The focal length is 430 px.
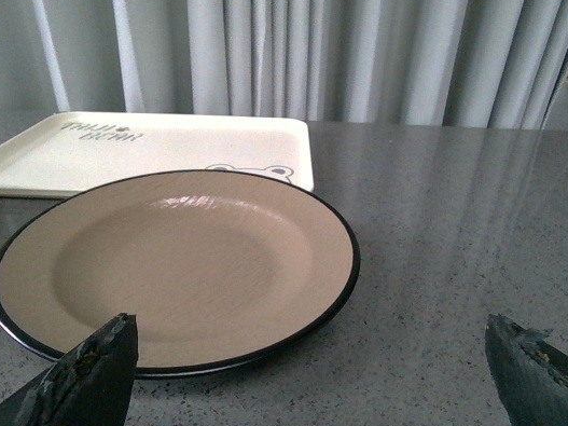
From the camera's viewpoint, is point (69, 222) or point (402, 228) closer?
point (69, 222)

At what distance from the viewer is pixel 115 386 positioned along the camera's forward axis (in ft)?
0.284

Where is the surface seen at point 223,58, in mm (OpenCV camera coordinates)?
(-92, -234, 657)

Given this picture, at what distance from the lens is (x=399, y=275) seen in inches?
13.23

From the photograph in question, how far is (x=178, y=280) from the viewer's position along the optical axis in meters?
0.284

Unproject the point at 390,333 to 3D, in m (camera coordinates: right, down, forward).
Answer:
(0.069, 0.078, 0.277)

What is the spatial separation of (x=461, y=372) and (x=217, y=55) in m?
0.558

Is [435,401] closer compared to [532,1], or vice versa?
[435,401]

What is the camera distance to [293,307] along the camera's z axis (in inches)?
9.27

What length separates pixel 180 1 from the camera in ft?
2.092

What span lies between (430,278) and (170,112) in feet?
1.774

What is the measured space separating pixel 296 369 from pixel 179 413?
0.070 meters

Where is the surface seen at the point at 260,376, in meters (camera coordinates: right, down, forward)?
(-0.014, 0.094, 0.241)

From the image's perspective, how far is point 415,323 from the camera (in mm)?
288

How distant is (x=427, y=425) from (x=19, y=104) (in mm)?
799

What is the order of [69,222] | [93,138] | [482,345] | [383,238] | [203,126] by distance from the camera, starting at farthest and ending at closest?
1. [203,126]
2. [93,138]
3. [383,238]
4. [69,222]
5. [482,345]

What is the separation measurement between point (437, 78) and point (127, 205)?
1.750 feet

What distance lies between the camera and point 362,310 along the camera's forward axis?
11.74 inches

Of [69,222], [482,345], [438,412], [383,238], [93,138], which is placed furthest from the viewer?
[93,138]

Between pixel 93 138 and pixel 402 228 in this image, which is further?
pixel 93 138

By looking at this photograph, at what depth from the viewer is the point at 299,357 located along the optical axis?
0.837 ft

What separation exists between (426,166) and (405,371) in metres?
0.351

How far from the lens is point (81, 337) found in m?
0.206
